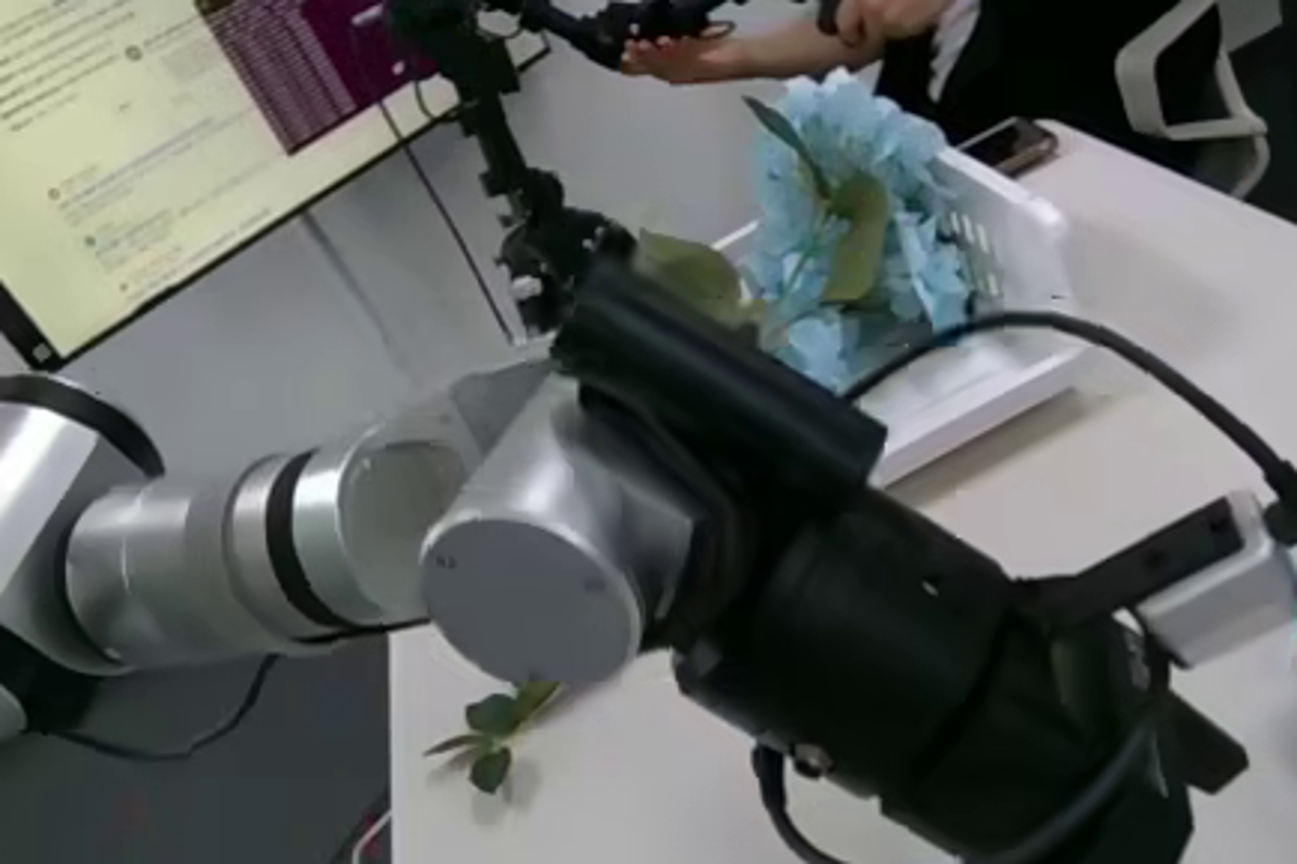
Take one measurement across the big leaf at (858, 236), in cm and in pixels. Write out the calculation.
Physical size ≈ 9.2 cm
Edge pixels: (854, 302), (862, 173)
Size in the image = √((862 − 854)² + (302 − 173)²) = 129 px
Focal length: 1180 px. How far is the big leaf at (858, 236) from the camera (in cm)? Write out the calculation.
Distance = focal length × physical size / size in the image = 1180 × 9.2 / 129 = 84.2 cm
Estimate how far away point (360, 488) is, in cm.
39.0
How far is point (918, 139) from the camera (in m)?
0.837
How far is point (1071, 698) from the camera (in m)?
0.338
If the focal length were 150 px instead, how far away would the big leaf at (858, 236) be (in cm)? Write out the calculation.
Distance = focal length × physical size / size in the image = 150 × 9.2 / 129 = 10.7 cm
